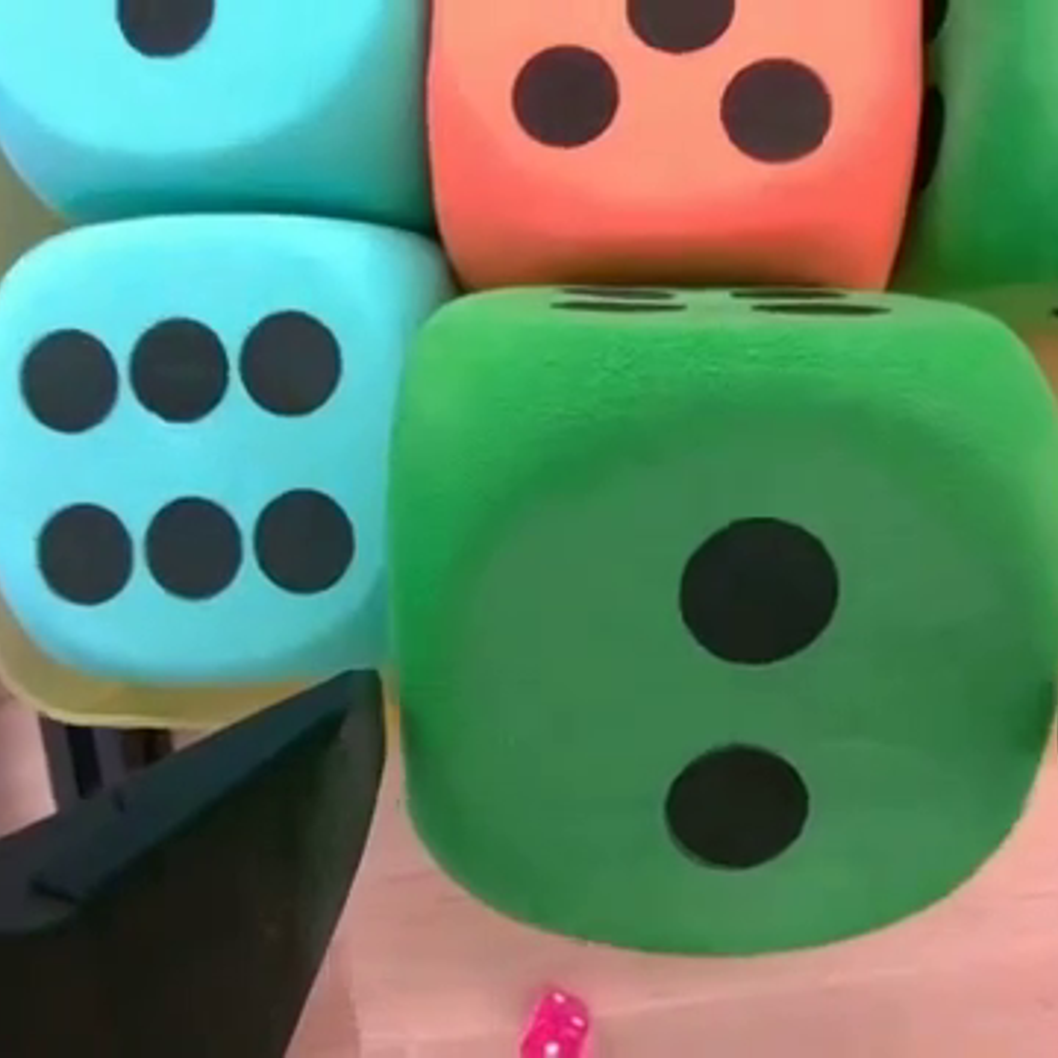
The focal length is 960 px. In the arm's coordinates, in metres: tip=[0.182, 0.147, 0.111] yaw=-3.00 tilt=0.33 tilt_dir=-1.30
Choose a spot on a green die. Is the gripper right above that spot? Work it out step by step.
Green die: at (724, 601)
Spot straight below the gripper: (731, 703)
Gap right in the picture ≈ -0.001 m
Gap up in the picture ≈ 0.012 m
Picture right, in the arm's axes = (cos(yaw), sin(yaw)) = (cos(-3.00), sin(-3.00)) = (-0.990, -0.141)
Picture up, in the arm's axes = (-sin(yaw), cos(yaw)) = (0.141, -0.990)
Move = gap right · picture right + gap up · picture up = -0.001 · (-0.990, -0.141) + 0.012 · (0.141, -0.990) = (0.003, -0.012) m
New position = tip + move = (0.182, 0.147) + (0.003, -0.012) = (0.185, 0.135) m
Length of the move = √(0.003² + (-0.012)²) = 0.012 m
Lined up (within 0.02 m)? 0.012 < 0.02, so yes
